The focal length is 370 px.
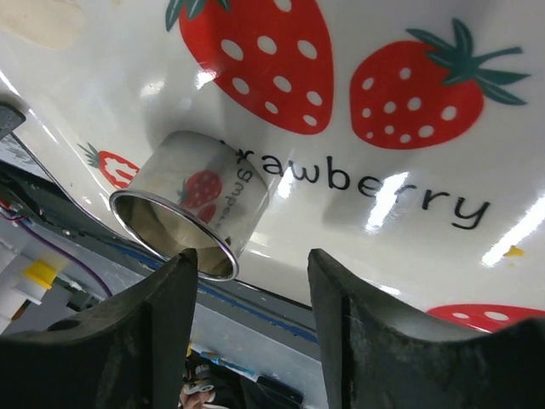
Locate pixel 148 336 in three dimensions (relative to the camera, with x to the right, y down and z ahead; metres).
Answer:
(-0.027, 0.029, 0.078)

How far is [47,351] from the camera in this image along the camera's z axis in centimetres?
4.2

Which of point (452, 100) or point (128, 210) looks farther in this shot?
point (128, 210)

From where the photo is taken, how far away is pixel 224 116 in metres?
0.133

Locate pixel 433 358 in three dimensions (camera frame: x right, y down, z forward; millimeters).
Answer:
(20, 19, 46)

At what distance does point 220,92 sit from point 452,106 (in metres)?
0.071

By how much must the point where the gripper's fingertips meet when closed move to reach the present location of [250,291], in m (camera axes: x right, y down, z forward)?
(-0.009, 0.048, 0.136)

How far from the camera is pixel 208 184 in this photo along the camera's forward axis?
0.138 metres

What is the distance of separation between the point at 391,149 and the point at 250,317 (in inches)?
10.08

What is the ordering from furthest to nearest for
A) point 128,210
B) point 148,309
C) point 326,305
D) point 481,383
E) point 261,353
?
1. point 261,353
2. point 128,210
3. point 326,305
4. point 148,309
5. point 481,383

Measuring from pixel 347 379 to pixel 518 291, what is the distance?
9.5 cm

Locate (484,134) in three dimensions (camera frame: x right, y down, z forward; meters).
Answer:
(0.054, -0.018, 0.096)

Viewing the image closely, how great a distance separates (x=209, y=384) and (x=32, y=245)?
1.587 feet

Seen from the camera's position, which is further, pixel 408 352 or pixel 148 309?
pixel 148 309

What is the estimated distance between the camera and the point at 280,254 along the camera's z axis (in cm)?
20.3

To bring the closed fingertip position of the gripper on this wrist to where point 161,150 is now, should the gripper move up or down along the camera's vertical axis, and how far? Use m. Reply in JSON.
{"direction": "up", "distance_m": 0.042}

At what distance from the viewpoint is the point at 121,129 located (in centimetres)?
17.0

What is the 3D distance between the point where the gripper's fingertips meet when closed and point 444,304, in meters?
0.093

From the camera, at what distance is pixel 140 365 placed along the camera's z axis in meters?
0.072

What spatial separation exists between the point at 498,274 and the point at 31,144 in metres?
0.252

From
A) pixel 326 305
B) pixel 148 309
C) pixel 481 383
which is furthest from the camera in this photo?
pixel 326 305

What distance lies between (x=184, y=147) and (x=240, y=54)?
49mm

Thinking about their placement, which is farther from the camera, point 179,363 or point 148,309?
point 179,363

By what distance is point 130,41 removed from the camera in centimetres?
12.2

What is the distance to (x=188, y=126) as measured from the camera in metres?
0.147

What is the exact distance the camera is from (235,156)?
0.147 meters

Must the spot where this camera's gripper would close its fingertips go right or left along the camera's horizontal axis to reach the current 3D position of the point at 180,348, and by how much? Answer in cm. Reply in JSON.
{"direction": "left", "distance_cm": 2.0}
